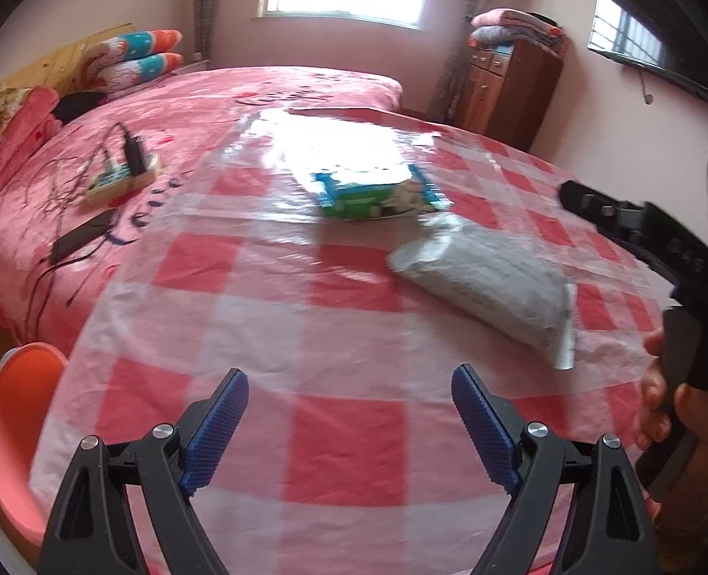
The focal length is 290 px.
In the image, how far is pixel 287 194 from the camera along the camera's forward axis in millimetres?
246

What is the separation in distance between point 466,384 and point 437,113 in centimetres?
266.2

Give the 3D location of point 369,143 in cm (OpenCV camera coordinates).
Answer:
(2.0, -18.4, 34.1)

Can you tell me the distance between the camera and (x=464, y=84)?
172.5 cm

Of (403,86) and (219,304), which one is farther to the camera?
(403,86)

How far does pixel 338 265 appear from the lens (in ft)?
0.648

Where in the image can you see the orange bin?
[13, 419]

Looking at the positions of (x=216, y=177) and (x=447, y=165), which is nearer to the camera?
(x=216, y=177)

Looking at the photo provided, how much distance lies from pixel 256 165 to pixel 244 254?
0.137 meters

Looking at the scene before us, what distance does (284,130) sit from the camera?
35.0 cm

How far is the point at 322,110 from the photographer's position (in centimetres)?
40.2

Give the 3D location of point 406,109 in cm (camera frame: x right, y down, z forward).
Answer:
(47.1, -159.4, 223.2)

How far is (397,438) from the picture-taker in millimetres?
129

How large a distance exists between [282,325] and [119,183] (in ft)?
1.652

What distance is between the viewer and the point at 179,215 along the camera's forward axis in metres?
0.214

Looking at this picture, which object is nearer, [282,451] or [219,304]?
[282,451]

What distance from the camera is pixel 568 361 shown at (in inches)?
5.71

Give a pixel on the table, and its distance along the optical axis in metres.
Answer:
(269, 324), 0.161 metres

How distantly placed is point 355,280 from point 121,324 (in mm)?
161
